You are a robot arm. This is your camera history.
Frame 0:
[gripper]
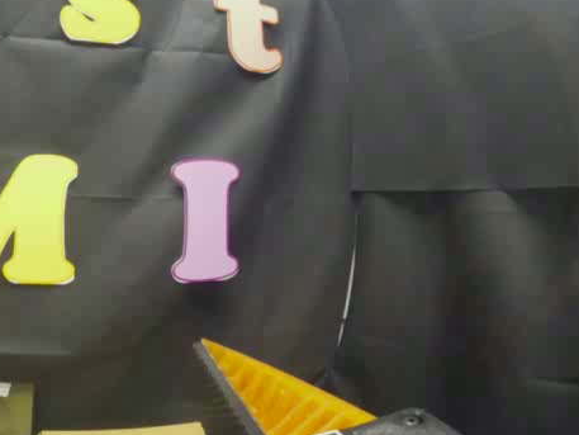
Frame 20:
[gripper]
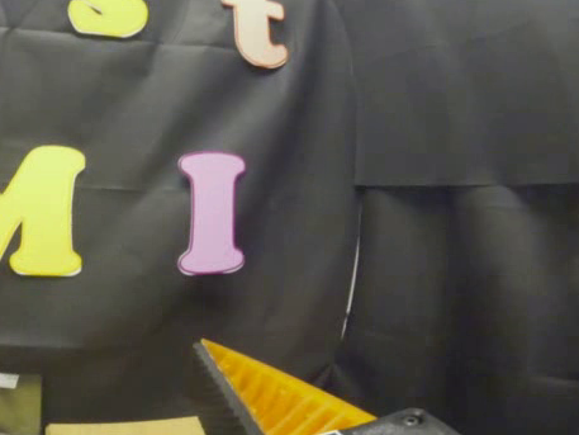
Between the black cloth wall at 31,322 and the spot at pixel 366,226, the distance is 0.875 meters.
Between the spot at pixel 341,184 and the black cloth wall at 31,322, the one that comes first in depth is the black cloth wall at 31,322.
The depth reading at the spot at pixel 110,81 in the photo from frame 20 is 0.780 meters.
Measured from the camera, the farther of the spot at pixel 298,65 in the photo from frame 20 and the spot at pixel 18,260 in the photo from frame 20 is the spot at pixel 298,65 in the photo from frame 20.
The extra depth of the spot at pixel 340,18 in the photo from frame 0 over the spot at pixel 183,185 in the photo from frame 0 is 0.288 meters.
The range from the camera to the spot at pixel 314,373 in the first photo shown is 1.080 meters.
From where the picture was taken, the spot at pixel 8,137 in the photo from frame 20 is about 0.659 meters away.
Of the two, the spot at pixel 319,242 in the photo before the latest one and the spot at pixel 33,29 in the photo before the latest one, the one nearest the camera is the spot at pixel 33,29 in the photo before the latest one.
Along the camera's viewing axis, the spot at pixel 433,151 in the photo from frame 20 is 0.958 meters out.
